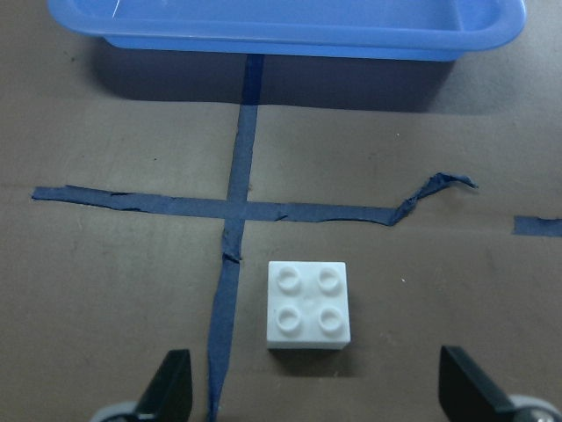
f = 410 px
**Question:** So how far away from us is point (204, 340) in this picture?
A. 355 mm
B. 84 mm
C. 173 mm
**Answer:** C. 173 mm

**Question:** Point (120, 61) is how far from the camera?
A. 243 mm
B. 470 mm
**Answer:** A. 243 mm

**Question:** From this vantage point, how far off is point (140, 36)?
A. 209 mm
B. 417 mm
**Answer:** A. 209 mm

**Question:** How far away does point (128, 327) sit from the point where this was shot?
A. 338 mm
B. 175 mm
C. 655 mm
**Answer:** B. 175 mm

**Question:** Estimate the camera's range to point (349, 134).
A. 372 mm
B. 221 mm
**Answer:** B. 221 mm

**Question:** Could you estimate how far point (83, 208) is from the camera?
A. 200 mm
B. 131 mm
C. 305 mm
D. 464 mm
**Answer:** A. 200 mm

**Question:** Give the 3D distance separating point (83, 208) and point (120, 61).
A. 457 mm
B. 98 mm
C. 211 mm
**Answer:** B. 98 mm

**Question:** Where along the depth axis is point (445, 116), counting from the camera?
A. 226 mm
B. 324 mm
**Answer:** A. 226 mm

